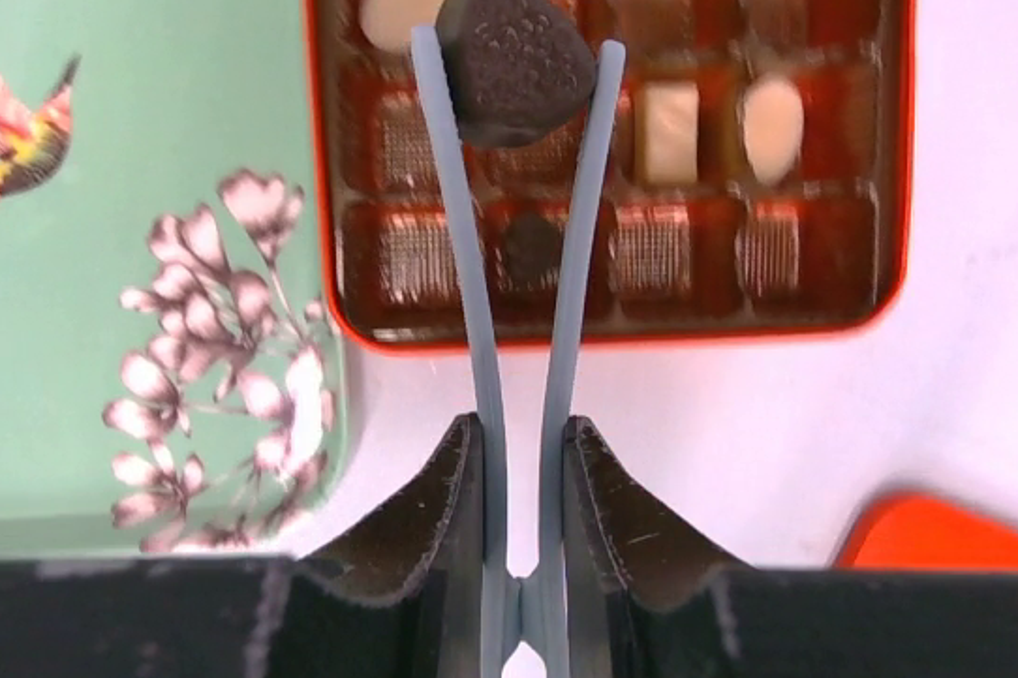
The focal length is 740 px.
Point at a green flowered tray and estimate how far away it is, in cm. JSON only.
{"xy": [134, 359], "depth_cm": 27.0}
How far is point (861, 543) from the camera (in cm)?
29.9
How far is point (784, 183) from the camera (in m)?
0.264
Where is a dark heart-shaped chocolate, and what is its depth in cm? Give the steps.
Position in the image: (517, 59)
Endpoints: (445, 69), (583, 39)
Apparent size = √((583 - 445)² + (69 - 39)²) = 141 px
Physical size ≈ 2.5 cm
Depth = focal length × physical size / apparent size = 740 × 2.5 / 141 = 13.1 cm
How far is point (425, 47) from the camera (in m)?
0.131
